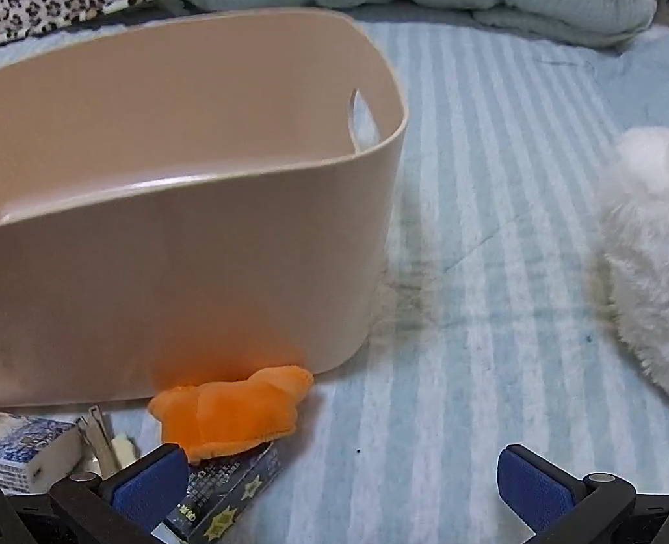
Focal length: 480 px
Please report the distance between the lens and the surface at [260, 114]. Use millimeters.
~304 mm.

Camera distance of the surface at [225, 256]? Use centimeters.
~14.5 cm.

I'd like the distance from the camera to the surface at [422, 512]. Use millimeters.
~171 mm.

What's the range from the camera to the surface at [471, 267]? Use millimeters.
~261 mm.

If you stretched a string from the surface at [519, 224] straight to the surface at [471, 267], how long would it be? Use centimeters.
~5.5 cm.

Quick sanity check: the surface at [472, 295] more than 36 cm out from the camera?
No.

